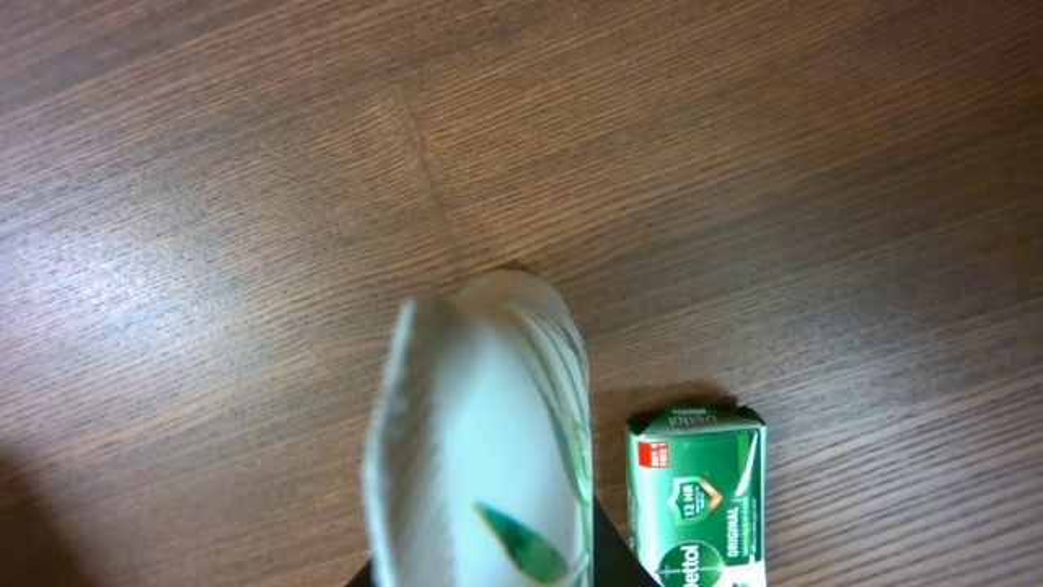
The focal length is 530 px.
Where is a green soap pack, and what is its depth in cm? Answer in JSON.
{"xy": [696, 447], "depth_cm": 21.6}
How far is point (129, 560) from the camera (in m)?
0.254
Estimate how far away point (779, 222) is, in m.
0.229
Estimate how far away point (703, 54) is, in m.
0.218
